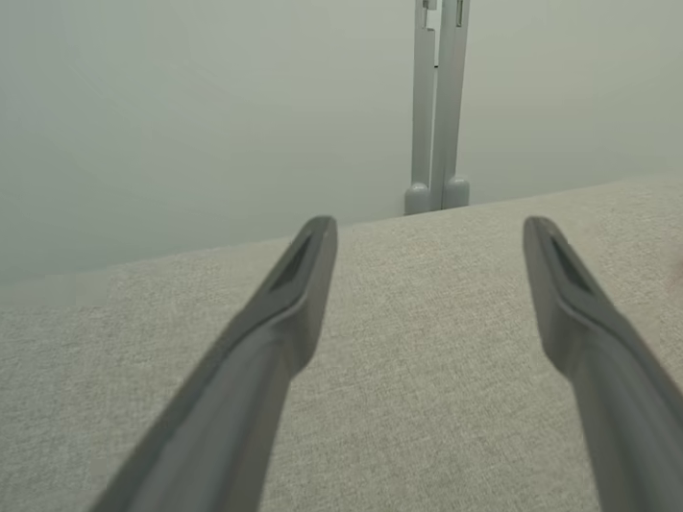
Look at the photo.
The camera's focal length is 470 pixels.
The depth at the cushion near 414,451 is 19.5 centimeters.
The distance from the pale upright post near 443,68 to the surface at 127,134 is 40.3 centimeters.
distance from the cushion near 414,451 to the surface at 336,190 is roughly 50.9 centimeters
The z-distance from the camera to the surface at 134,112 is 55.6 centimeters.
The 3D distance between the surface at 251,206 and the surface at 134,112 comes to 17.8 centimeters.
